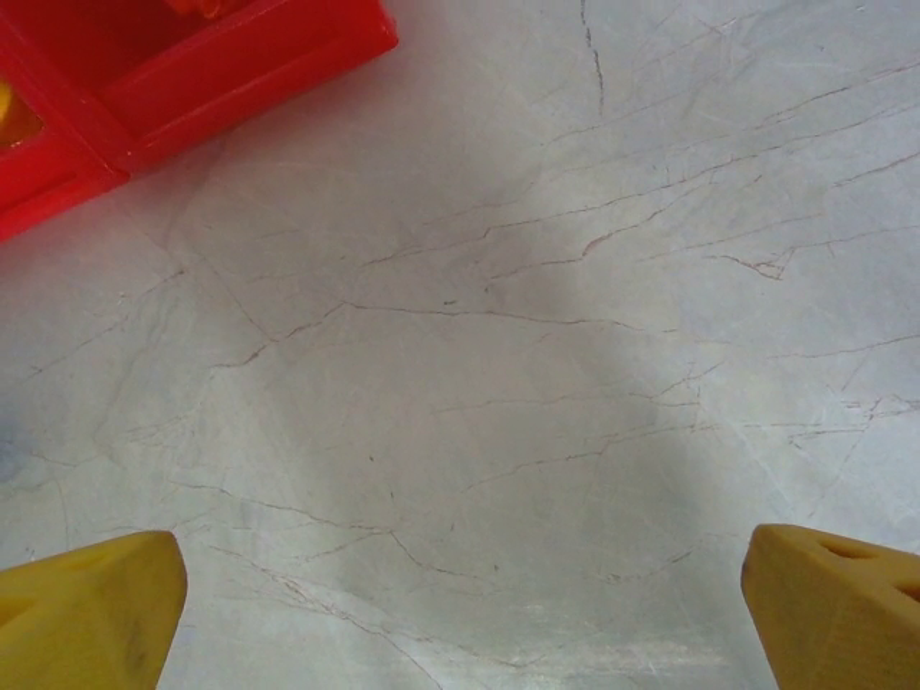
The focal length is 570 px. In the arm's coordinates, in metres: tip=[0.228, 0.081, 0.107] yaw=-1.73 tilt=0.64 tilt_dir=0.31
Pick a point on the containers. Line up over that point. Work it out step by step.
Containers: pixel (216, 72)
Where the gripper would land: (556, 481)
Error right in the picture ≈ -0.100 m
Error up in the picture ≈ 0.137 m
Picture right, in the arm's axes = (cos(yaw), sin(yaw)) = (cos(-1.73), sin(-1.73)) = (-0.159, -0.987)
Picture up, in the arm's axes = (-sin(yaw), cos(yaw)) = (0.987, -0.159)
Move = error right · picture right + error up · picture up = -0.100 · (-0.159, -0.987) + 0.137 · (0.987, -0.159) = (0.151, 0.077) m
Target = tip + move = (0.228, 0.081) + (0.151, 0.077) = (0.379, 0.158) m
Length of the move = √(0.151² + 0.077²) = 0.169 m
Lined up already (within 0.02 m)? 0.169 ≥ 0.02, so no
